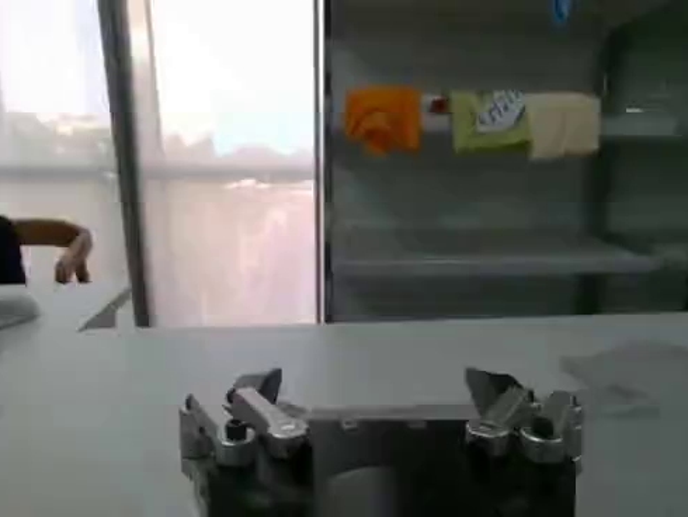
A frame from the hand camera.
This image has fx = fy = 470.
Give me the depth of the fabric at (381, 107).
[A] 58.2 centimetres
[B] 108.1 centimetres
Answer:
[B]
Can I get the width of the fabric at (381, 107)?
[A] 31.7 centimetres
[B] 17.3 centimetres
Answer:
[B]
